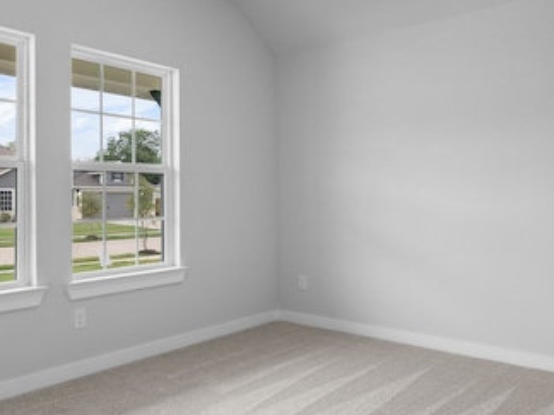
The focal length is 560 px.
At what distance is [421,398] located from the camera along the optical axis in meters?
3.14

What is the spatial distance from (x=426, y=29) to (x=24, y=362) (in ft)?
11.5

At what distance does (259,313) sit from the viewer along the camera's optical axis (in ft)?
15.9

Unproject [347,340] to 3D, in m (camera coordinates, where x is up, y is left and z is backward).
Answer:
(-1.03, -0.54, -4.35)

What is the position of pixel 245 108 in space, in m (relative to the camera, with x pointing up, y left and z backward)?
(0.84, 0.27, -4.69)

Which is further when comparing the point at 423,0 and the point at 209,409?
the point at 423,0

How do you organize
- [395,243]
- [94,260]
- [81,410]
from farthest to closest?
[395,243]
[94,260]
[81,410]

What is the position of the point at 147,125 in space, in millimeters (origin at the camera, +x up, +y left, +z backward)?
(602, 947, -4029)

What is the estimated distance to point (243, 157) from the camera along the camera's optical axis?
468 centimetres

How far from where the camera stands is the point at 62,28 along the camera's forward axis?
11.0 ft

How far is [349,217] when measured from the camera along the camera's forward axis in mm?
4599

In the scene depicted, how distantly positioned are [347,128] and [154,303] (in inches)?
81.6

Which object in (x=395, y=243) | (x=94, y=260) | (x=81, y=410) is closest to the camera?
(x=81, y=410)

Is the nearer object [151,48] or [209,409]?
[209,409]

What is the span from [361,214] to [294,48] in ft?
5.12

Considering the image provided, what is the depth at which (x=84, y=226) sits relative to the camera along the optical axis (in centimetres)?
359

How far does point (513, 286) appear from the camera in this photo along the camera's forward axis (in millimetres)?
3793

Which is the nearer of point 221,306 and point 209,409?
point 209,409

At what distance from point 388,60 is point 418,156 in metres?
0.79

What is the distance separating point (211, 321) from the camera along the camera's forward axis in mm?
4392

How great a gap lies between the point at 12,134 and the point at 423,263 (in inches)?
116

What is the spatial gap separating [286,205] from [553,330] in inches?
90.5

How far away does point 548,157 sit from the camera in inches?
144
